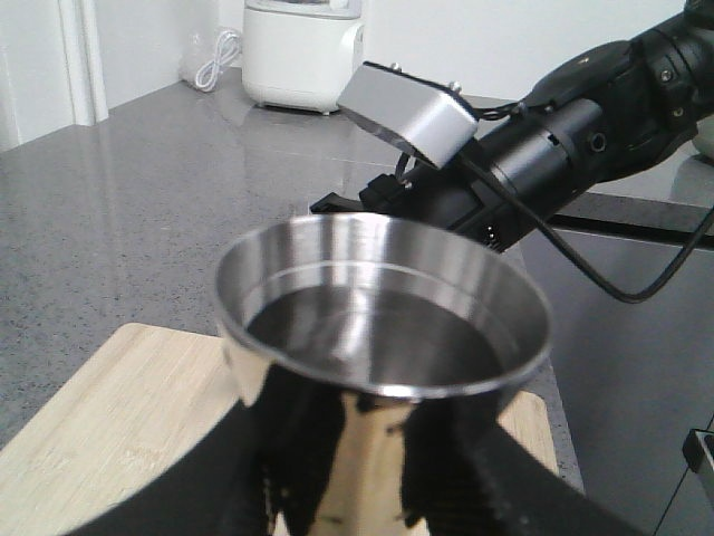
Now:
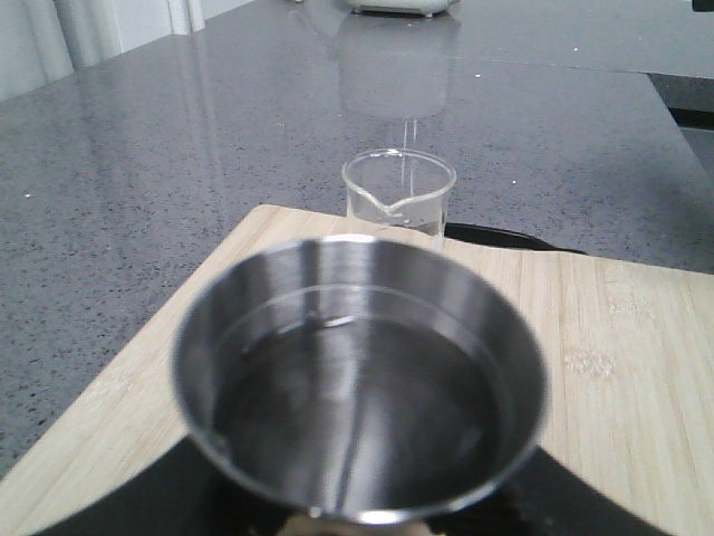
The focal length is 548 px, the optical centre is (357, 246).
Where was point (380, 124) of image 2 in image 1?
hidden
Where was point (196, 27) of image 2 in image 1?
[100, 117]
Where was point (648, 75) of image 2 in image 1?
hidden
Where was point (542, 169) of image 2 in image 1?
hidden
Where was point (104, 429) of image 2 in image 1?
out of view
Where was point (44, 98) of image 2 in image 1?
out of view
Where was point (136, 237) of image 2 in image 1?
[5, 355]
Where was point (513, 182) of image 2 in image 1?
hidden
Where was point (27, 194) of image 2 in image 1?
out of view
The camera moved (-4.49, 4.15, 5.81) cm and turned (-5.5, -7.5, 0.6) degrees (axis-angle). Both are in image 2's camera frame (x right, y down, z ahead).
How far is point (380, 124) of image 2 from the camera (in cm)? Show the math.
Same point in image 1: hidden, so can't triangulate
Depth by eye ≈ 50.7 cm
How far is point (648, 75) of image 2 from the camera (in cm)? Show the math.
Same point in image 1: hidden, so can't triangulate
Depth by eye ≈ 66.6 cm
